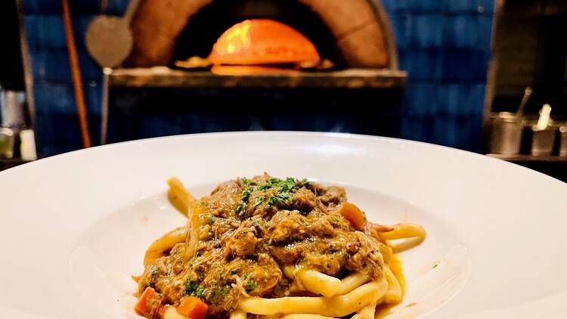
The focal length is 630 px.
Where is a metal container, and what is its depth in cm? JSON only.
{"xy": [506, 133], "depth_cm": 305.1}
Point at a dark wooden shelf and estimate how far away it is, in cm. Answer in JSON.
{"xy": [256, 80], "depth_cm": 284.7}
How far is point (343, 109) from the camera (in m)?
3.031
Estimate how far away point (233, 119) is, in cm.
304.9
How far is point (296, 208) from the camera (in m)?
1.725
